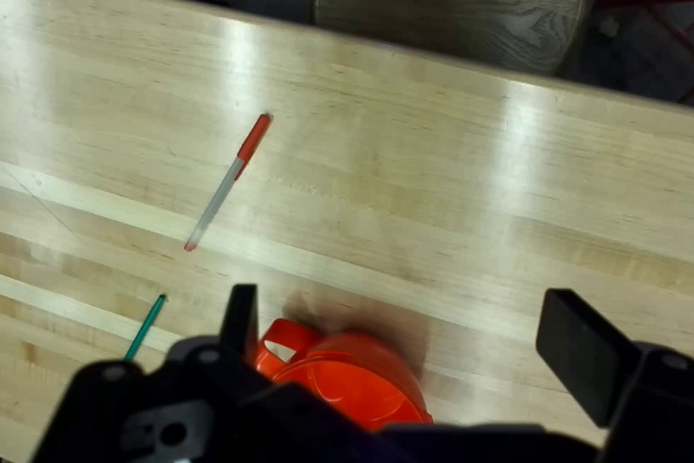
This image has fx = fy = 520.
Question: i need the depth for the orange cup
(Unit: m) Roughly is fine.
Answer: 0.48

